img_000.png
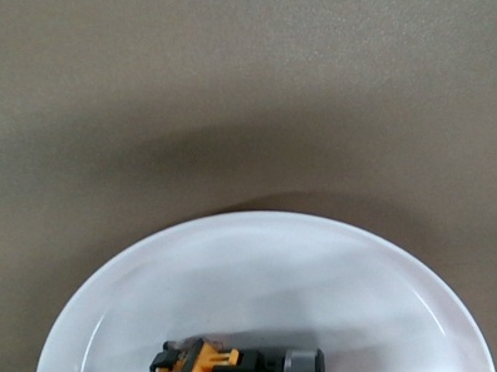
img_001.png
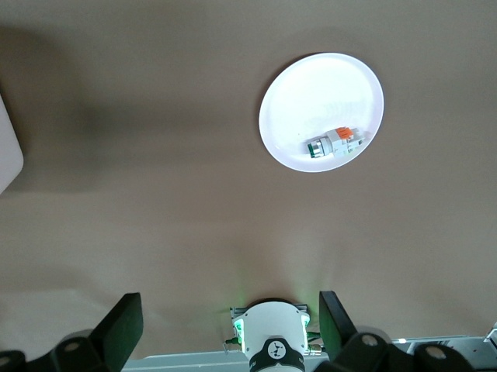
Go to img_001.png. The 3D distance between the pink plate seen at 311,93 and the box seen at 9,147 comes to 44.0 cm.
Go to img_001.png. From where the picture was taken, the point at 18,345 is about 78.1 cm away.
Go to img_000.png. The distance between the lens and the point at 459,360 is 19.0 cm.
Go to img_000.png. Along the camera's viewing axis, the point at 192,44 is 18.0 cm out.
